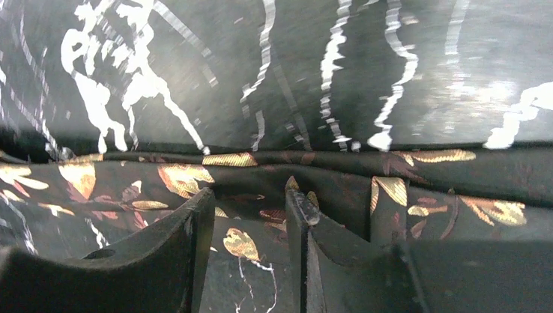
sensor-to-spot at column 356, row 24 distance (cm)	11.5
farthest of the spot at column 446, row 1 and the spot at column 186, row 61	spot at column 186, row 61
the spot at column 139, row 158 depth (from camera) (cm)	17.1
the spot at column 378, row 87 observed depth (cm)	12.3
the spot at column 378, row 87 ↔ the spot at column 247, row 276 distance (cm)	13.1
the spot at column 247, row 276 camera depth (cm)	19.2
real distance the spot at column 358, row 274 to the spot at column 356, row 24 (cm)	9.6
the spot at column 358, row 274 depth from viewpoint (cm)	4.6
